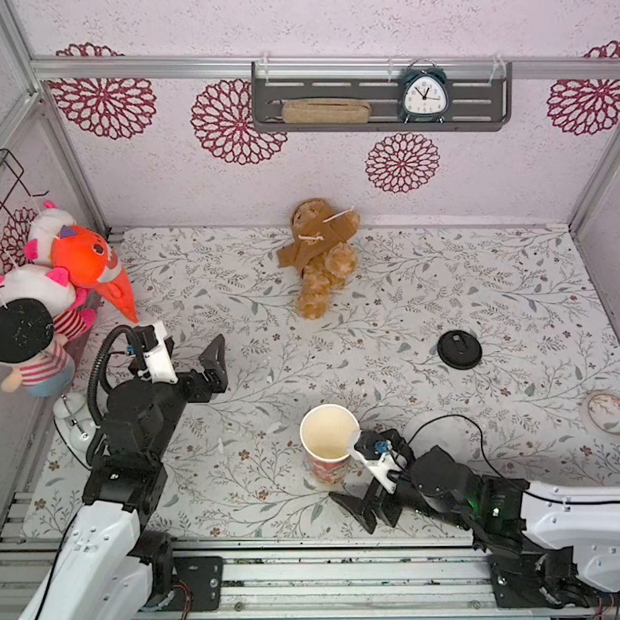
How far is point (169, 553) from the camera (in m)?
0.68
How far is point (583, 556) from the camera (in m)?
0.63
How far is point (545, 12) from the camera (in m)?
0.89
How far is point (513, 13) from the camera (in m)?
0.89
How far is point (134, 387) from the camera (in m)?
0.62
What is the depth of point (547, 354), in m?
1.02
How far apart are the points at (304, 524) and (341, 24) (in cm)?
86.7
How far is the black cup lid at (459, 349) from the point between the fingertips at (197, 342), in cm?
52.1
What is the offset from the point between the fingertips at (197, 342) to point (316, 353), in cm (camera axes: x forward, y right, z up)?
21.0, 19.1, -5.1
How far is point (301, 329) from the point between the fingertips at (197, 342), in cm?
29.4
